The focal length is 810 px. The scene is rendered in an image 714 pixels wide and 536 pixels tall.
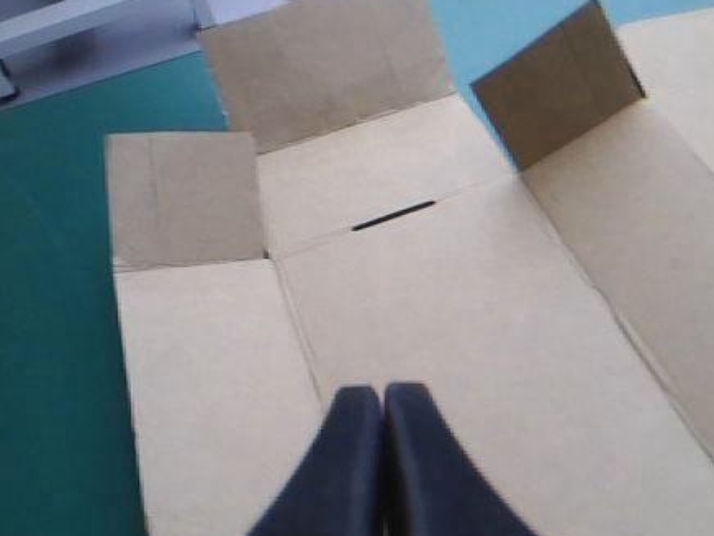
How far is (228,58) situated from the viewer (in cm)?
58.5

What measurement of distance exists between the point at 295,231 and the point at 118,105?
23.5 cm

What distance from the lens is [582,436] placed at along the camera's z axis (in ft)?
1.43

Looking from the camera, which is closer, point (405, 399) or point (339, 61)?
point (405, 399)

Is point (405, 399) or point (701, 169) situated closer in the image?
point (405, 399)

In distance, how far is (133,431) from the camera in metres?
0.48

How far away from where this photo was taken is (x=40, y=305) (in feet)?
1.83

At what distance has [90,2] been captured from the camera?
2160 mm

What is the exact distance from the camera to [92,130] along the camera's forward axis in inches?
26.54

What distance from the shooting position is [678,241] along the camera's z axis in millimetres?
497

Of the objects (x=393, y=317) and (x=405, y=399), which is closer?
(x=405, y=399)

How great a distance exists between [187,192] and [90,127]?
0.594ft

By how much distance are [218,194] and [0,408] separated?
189 mm

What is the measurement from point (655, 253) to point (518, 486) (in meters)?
0.17

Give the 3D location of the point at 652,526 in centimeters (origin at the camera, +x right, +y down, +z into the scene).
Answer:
(14.5, 12.7, 40.4)

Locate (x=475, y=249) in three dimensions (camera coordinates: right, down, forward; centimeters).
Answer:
(7.7, -1.2, 52.5)

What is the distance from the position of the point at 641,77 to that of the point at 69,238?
1.436 ft

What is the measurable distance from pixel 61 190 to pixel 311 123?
0.659 feet

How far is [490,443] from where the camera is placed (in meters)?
0.44

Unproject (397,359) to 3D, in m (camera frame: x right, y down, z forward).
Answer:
(0.024, 0.054, 0.483)

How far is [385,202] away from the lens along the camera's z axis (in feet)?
1.85
